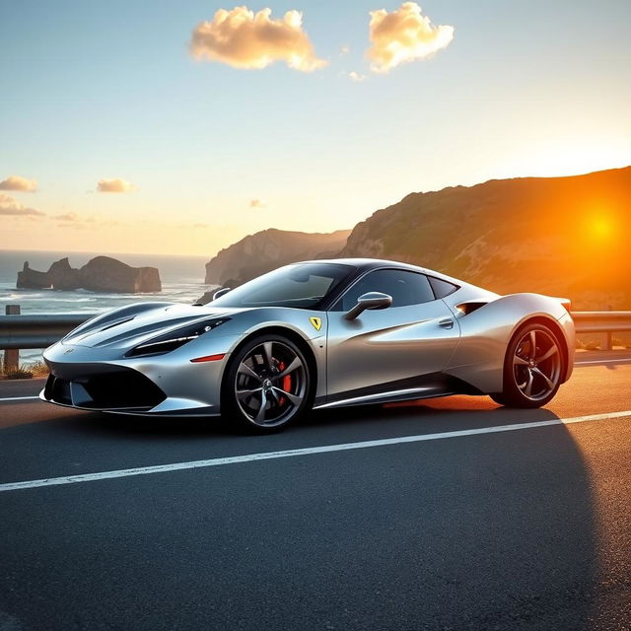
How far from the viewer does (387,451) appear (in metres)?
5.34

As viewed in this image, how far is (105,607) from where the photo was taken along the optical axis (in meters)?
2.74

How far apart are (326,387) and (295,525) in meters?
2.35

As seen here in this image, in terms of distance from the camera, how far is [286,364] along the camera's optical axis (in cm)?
589

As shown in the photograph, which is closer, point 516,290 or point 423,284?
point 423,284

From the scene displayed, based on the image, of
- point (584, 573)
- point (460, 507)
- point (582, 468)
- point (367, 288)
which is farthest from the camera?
point (367, 288)

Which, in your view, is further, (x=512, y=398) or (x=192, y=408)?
(x=512, y=398)

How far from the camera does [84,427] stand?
230 inches

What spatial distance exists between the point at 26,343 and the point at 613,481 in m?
7.36

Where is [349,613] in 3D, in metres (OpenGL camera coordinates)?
(0.12, -1.07, -2.74)

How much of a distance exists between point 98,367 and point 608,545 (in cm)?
351

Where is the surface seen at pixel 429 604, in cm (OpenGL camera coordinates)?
(42, -107, -284)

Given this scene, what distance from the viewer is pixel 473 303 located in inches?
280

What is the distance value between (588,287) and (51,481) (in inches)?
2206

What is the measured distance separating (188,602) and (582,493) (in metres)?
2.55

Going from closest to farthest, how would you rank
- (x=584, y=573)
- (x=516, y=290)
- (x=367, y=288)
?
(x=584, y=573) → (x=367, y=288) → (x=516, y=290)

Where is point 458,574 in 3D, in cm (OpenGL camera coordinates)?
(59, -107, -315)

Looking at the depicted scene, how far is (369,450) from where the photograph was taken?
5359mm

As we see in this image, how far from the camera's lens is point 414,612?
2.77 meters

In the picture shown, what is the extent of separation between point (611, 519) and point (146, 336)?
3337mm

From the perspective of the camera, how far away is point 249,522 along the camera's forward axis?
12.3ft

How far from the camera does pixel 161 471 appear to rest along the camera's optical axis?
4609mm

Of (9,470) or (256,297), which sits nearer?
(9,470)
